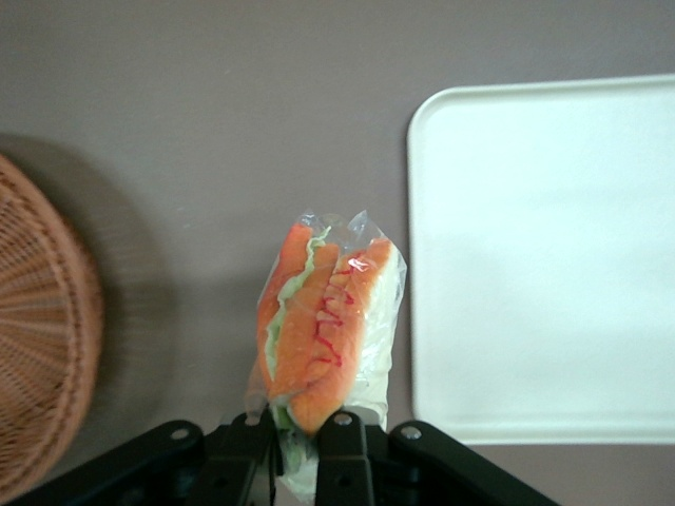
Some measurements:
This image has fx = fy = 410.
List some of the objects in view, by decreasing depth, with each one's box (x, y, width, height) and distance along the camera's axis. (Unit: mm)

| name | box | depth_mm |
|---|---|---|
| brown wicker basket | [0, 156, 102, 346] | 318 |
| white tray | [408, 76, 267, 368] | 300 |

